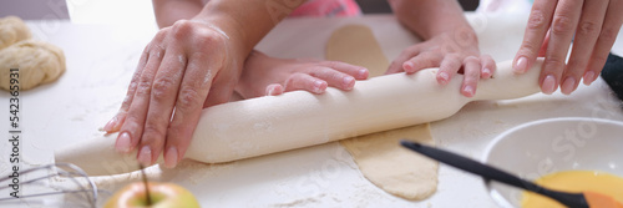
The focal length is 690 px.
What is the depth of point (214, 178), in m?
0.561
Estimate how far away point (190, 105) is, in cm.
55.5
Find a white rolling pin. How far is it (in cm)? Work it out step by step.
Position in the image: (313, 116)
Endpoints: (59, 161), (537, 79)
Apparent span = √((537 - 59)² + (161 - 79)²) = 485 px
True span ≈ 40.3 cm
Depth = focal length · true span / apparent span = 690 · 40.3 / 485 = 57.3 cm
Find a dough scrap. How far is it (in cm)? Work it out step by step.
Position in the image: (385, 143)
Endpoints: (344, 26), (413, 199)
Apparent span = √((413 - 344)² + (199 - 26)²) = 186 px
True span ≈ 15.5 cm
Depth = focal length · true span / apparent span = 690 · 15.5 / 186 = 57.5 cm
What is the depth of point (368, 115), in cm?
57.7
